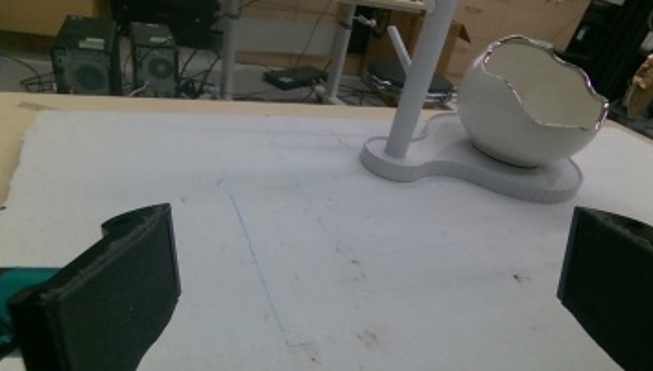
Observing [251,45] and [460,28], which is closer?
[251,45]

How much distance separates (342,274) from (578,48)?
4.138m

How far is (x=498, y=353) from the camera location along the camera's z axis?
0.212 meters

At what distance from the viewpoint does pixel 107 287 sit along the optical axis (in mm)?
60

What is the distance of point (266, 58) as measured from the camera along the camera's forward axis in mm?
2480

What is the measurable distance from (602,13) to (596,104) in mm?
3857

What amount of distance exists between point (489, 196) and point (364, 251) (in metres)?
0.161

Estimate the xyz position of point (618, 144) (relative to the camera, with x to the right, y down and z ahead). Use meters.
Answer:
(0.426, -0.059, 0.578)

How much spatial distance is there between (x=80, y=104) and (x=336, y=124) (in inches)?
9.94

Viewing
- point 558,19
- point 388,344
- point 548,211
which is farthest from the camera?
point 558,19

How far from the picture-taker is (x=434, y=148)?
39.2cm

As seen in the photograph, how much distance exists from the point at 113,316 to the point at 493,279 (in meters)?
0.252

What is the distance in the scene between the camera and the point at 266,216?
0.889 feet

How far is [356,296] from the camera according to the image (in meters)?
0.227

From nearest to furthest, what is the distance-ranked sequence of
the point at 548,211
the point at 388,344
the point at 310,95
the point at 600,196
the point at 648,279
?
1. the point at 648,279
2. the point at 388,344
3. the point at 548,211
4. the point at 600,196
5. the point at 310,95

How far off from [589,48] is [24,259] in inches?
166.53

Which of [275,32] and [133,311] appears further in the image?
[275,32]

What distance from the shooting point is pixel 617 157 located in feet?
1.721

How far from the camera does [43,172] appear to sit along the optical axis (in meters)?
0.264

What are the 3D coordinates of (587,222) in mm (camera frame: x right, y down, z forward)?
(53, 7, 80)

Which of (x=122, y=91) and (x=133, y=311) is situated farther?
(x=122, y=91)

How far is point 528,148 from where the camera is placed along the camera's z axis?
0.365 metres

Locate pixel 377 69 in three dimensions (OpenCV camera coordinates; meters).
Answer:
(0.179, -0.407, 1.420)
